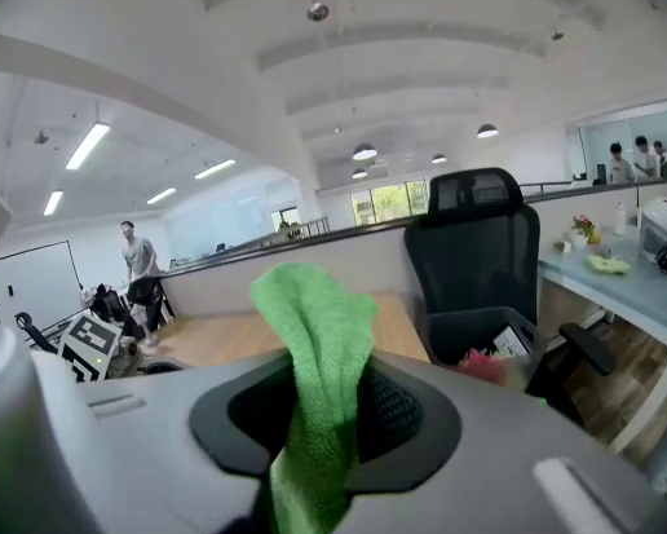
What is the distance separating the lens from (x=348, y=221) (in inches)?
249.13

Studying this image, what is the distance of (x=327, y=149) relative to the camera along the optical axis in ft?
18.083

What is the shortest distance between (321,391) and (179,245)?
7.339 metres

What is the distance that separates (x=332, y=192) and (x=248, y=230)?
2947mm

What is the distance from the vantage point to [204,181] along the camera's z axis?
4882 millimetres

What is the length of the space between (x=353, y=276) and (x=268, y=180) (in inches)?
204.35

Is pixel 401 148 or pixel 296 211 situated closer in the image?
pixel 296 211

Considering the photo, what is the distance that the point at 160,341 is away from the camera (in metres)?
0.688

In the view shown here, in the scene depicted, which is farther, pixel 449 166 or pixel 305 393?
pixel 449 166

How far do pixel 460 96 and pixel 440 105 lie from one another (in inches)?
23.30

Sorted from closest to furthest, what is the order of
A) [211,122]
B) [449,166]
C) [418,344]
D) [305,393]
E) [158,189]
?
[305,393], [418,344], [211,122], [158,189], [449,166]

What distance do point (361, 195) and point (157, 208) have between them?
271.31 inches

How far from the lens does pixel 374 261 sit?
75.7 cm

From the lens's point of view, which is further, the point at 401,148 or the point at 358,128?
the point at 401,148

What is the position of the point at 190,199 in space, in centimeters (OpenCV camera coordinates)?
(-444.5, -203.9, 504.5)

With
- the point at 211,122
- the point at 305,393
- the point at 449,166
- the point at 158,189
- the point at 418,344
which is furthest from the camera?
the point at 449,166

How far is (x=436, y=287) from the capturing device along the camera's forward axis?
2.198ft

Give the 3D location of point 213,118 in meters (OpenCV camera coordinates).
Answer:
(-1.085, -1.328, 1.313)

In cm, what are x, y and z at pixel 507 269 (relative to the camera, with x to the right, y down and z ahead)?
(63.0, 1.7, 57.0)

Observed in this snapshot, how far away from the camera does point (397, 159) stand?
580.9 cm

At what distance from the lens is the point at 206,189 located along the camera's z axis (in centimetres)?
497.1

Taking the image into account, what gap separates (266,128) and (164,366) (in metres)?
3.469

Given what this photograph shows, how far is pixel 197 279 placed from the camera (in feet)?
2.798
